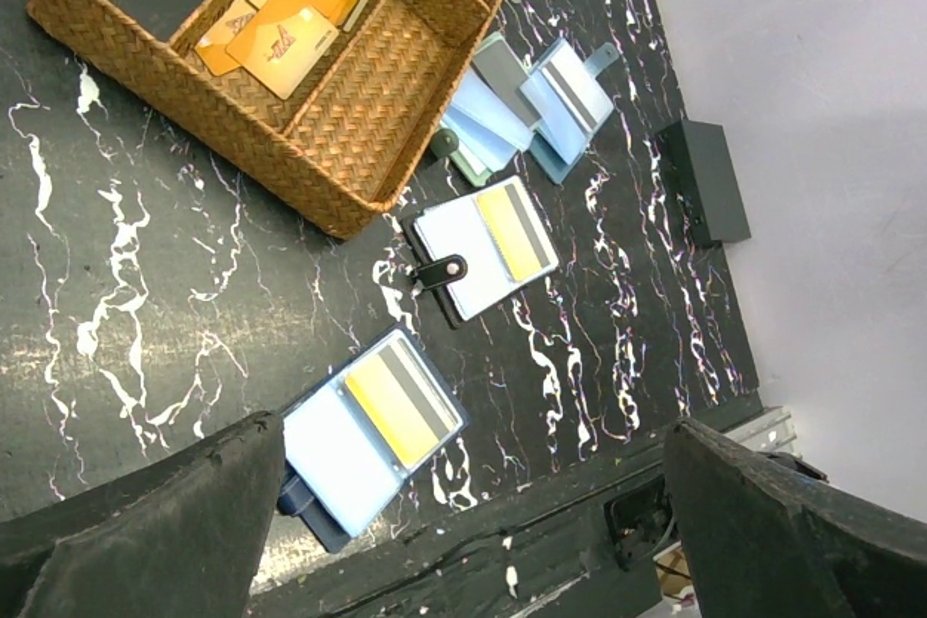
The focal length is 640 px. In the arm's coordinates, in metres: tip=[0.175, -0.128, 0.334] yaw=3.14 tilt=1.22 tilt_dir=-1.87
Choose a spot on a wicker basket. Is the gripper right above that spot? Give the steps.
Wicker basket: pixel (329, 145)
Where the gripper would land: (154, 472)
Gap right in the picture ≈ 0.099 m
Gap up in the picture ≈ 0.260 m
Picture right, in the arm's axes = (cos(yaw), sin(yaw)) = (cos(3.14), sin(3.14)) = (-1.000, 0.002)
Picture up, in the arm's axes = (-sin(yaw), cos(yaw)) = (-0.002, -1.000)
Move = gap right × picture right + gap up × picture up = 0.099 × (-1.000, 0.002) + 0.260 × (-0.002, -1.000) = (-0.100, -0.260) m
New position = tip + move = (0.175, -0.128) + (-0.100, -0.260) = (0.075, -0.388) m
Distance to move = √((-0.100)² + (-0.260)²) = 0.279 m
Lined up (within 0.02 m)? 0.279 ≥ 0.02, so no
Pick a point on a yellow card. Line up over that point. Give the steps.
Yellow card: pixel (212, 46)
Where the gripper would land: (154, 472)
Gap right in the picture ≈ 0.003 m
Gap up in the picture ≈ 0.305 m
Picture right, in the arm's axes = (cos(yaw), sin(yaw)) = (cos(3.14), sin(3.14)) = (-1.000, 0.002)
Picture up, in the arm's axes = (-sin(yaw), cos(yaw)) = (-0.002, -1.000)
Move = gap right × picture right + gap up × picture up = 0.003 × (-1.000, 0.002) + 0.305 × (-0.002, -1.000) = (-0.004, -0.305) m
New position = tip + move = (0.175, -0.128) + (-0.004, -0.305) = (0.171, -0.433) m
Distance to move = √((-0.004)² + (-0.305)²) = 0.305 m
Lined up before the move (within 0.02 m)? 0.305 ≥ 0.02, so no
